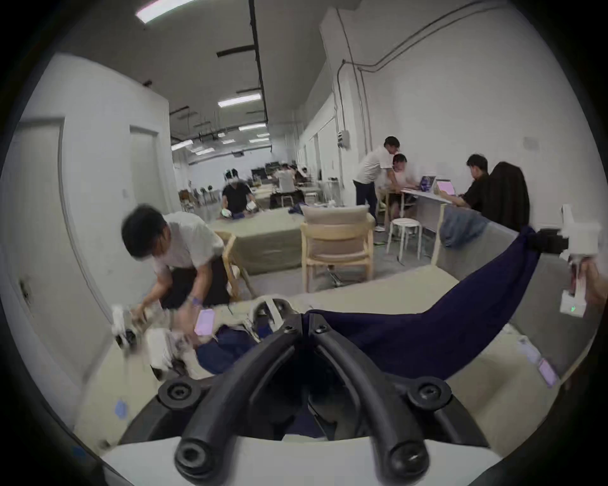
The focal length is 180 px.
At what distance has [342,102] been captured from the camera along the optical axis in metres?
3.009

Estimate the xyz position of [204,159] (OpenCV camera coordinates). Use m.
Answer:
(-4.308, -3.620, 6.457)

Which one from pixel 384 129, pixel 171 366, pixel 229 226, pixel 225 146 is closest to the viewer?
pixel 171 366

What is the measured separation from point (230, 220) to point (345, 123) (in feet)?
9.905

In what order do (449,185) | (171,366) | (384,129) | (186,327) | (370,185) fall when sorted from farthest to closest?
(384,129), (370,185), (449,185), (186,327), (171,366)

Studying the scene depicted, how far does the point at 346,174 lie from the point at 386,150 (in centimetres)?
167.7

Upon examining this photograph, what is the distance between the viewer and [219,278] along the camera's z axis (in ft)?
3.163

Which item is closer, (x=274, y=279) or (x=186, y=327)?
(x=186, y=327)

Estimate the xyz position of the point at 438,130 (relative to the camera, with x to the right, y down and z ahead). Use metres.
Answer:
(1.827, -1.546, 1.686)

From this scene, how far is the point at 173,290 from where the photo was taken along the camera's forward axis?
88.7cm

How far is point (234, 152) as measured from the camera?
6.588m

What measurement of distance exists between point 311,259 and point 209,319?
85.7 centimetres

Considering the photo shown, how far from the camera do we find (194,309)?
2.460ft

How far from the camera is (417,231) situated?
2.614 m

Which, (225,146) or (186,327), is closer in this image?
(186,327)

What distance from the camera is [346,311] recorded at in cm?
75.9

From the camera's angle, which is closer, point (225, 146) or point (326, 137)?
point (326, 137)

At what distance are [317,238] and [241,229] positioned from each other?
1.149m

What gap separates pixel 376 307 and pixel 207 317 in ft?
2.621

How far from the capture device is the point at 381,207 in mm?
2788

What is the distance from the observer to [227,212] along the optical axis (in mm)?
2627

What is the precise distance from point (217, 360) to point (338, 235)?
923 mm

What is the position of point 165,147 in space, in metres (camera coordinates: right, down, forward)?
(-2.461, -1.702, 2.264)
